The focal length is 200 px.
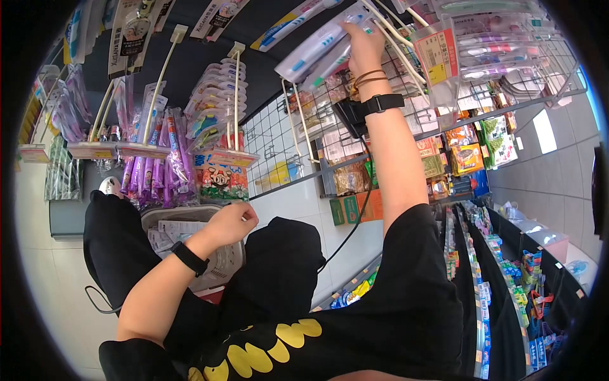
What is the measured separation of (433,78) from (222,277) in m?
0.72

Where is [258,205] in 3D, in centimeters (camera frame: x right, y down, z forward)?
(-51.4, 14.8, 189.5)

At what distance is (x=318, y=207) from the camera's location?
1.56 metres

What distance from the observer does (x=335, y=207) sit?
158.7 centimetres

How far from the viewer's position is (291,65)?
0.30m

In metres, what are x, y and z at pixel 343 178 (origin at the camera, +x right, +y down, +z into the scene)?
(0.265, -0.097, 1.555)

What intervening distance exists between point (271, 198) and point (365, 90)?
5.190 ft

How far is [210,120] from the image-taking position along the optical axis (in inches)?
13.70

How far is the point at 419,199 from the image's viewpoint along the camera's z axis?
246 mm

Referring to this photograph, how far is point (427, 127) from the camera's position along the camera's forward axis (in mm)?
355

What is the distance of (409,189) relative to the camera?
247mm

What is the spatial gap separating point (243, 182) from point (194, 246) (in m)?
0.43

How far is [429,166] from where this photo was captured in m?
1.15

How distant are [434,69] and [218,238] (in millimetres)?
331

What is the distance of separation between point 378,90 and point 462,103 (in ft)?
0.74

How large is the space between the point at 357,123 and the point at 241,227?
25.1cm

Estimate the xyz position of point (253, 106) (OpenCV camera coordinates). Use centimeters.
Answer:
(-21.8, -32.5, 68.2)

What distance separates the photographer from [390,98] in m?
0.24
